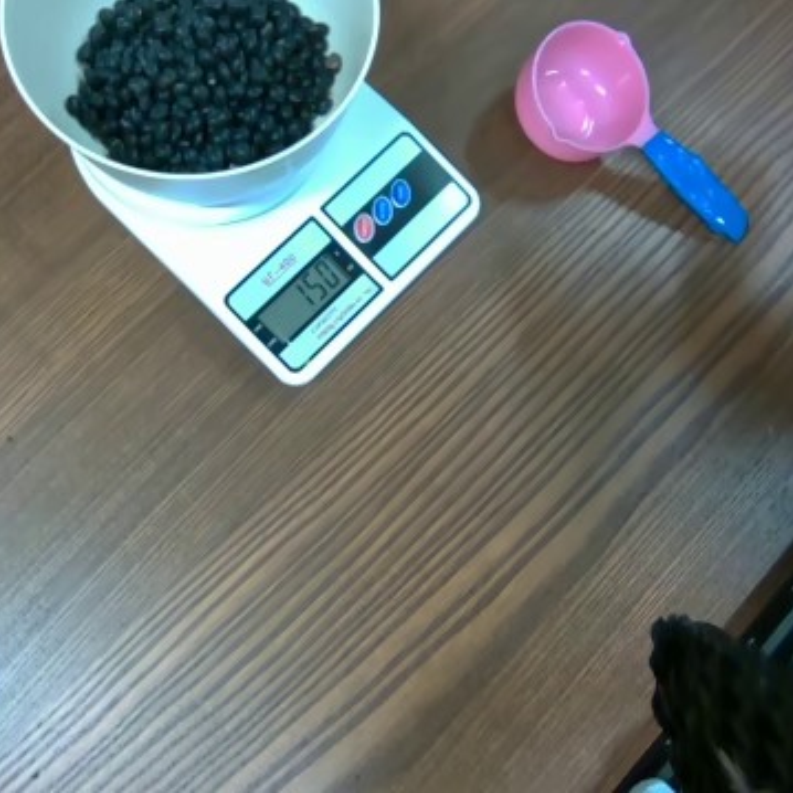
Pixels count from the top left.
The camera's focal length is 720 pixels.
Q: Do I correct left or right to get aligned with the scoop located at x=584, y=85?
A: right
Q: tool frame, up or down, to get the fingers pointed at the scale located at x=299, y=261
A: down
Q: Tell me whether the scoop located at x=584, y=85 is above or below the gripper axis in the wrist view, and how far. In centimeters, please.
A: up: 5.3 cm
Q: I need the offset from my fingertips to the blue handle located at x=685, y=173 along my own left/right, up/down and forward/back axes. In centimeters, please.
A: right: 19.4 cm; up: 0.9 cm; forward: 34.2 cm
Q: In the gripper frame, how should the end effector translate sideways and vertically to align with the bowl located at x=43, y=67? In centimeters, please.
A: left: 13.8 cm; up: 6.4 cm
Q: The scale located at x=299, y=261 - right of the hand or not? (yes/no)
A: no
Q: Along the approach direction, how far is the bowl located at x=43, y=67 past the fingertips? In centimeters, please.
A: 29.5 cm
